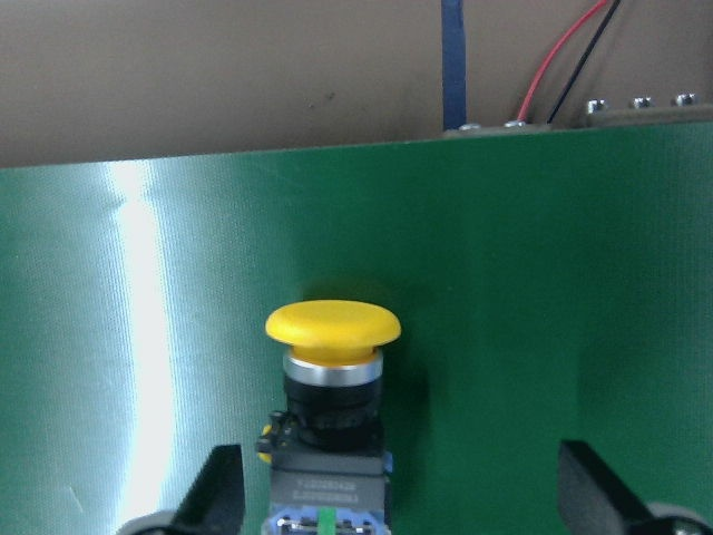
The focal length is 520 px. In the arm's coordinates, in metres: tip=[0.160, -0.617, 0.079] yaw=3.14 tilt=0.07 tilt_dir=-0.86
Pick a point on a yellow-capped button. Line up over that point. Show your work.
Yellow-capped button: at (328, 333)
Going straight down, the gripper lands at: (396, 437)
Offset right in the image ≈ -0.020 m
Offset up in the image ≈ 0.040 m
Image right, in the arm's axes = (cos(yaw), sin(yaw)) = (cos(3.14), sin(3.14)) = (-1.000, 0.002)
Image up, in the arm's axes = (-sin(yaw), cos(yaw)) = (-0.002, -1.000)
Move = offset right * image right + offset up * image up = -0.020 * (-1.000, 0.002) + 0.040 * (-0.002, -1.000) = (0.020, -0.040) m
Target = tip + move = (0.160, -0.617) + (0.020, -0.040) = (0.180, -0.657) m
Distance to move = sqrt(0.020^2 + (-0.040)^2) = 0.045 m
Lined up before the move (within 0.02 m)? 0.045 >= 0.02, so no
